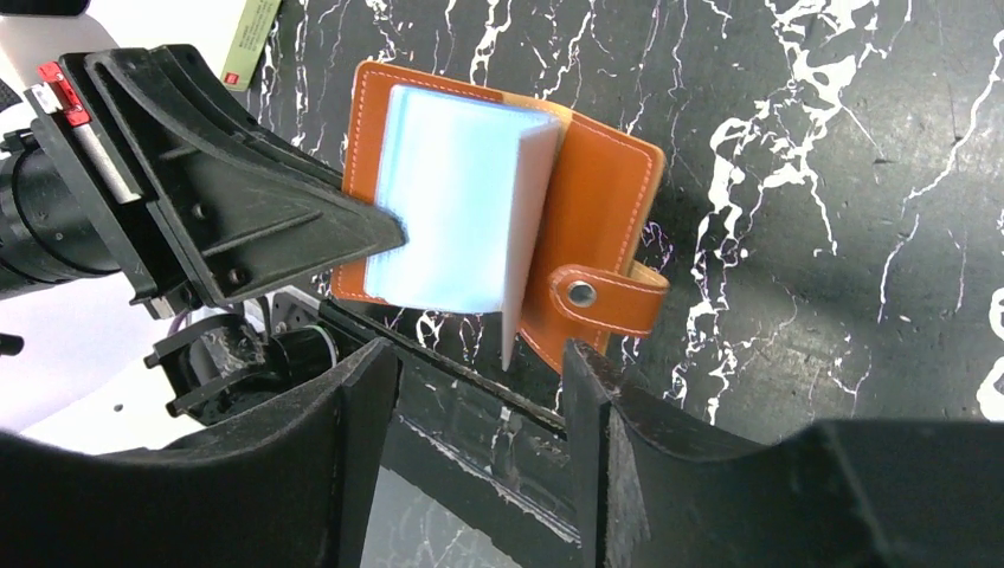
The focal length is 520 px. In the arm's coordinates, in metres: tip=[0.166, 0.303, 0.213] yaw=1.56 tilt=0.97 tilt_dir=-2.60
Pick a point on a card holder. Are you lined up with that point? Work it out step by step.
Card holder: pixel (594, 296)
Spot straight below the gripper: (689, 292)
Error right in the image ≈ 0.018 m, after correcting for the viewing angle (in raw pixels, the point is left of the landing spot)
Error up in the image ≈ 0.013 m
Image right, in the arm's axes = (cos(yaw), sin(yaw)) = (cos(1.56), sin(1.56)) = (0.011, 1.000)
Image up, in the arm's axes = (-sin(yaw), cos(yaw)) = (-1.000, 0.011)
Move = error right × image right + error up × image up = 0.018 × (0.011, 1.000) + 0.013 × (-1.000, 0.011) = (-0.013, 0.018) m
New position = tip + move = (0.166, 0.303) + (-0.013, 0.018) = (0.153, 0.321) m
Length of the move = √((-0.013)² + 0.018²) = 0.022 m
Lined up (within 0.02 m)? 0.022 ≥ 0.02, so no
